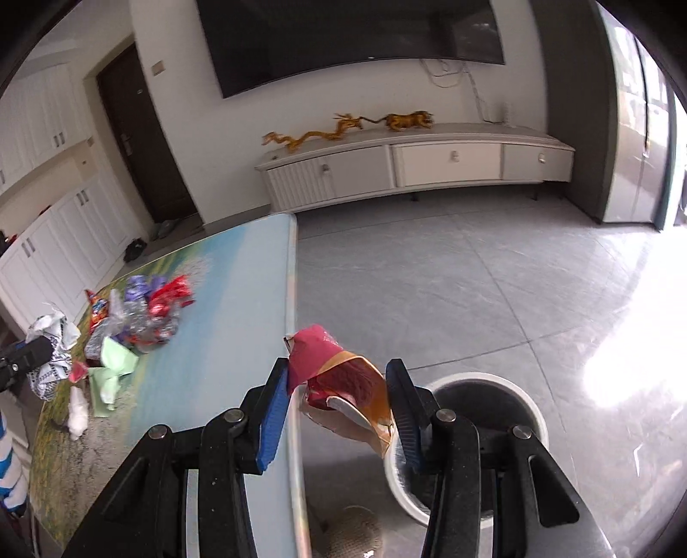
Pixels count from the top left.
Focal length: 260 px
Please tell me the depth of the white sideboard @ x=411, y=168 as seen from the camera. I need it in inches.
Maybe 44.2 inches.
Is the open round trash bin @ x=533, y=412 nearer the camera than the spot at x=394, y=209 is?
yes
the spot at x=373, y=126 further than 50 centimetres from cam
yes
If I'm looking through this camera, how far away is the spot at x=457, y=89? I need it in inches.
Roughly 40.2 inches.
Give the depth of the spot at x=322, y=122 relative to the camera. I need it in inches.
46.3 inches or so.
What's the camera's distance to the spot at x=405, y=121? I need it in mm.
I'd estimate 1069 millimetres.
